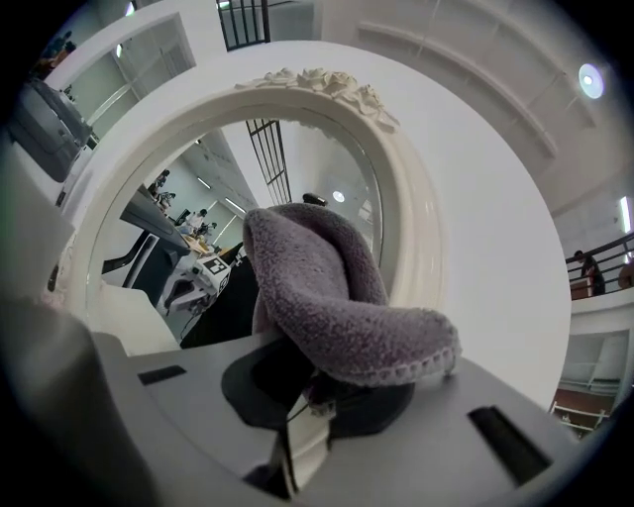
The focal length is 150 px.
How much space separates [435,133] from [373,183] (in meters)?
0.129

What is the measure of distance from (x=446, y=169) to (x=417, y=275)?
0.441 feet

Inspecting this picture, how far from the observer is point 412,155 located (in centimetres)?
12.6

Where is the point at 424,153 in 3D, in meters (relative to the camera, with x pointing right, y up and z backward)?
(0.117, 0.110, -0.129)

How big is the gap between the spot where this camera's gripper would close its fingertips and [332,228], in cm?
7.1

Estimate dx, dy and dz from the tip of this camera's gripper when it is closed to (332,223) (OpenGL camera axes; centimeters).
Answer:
(1.5, 7.2, 1.2)

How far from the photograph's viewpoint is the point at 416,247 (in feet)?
0.325

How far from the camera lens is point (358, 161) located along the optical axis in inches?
7.44

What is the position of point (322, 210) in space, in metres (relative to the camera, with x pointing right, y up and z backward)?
(0.002, 0.028, -0.098)

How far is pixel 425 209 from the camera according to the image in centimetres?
10.8

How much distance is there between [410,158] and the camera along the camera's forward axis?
125 millimetres

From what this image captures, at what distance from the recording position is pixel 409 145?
0.131 m

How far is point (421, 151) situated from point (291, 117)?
23.1cm

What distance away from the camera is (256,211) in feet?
0.311

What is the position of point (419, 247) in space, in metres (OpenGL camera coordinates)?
(0.074, 0.004, -0.099)

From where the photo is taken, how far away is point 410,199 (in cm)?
11.1

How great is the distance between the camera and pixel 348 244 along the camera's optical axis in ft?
0.286

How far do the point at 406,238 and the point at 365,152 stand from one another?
0.135 metres

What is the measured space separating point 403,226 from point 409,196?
0.100 feet

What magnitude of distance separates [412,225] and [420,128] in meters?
0.164
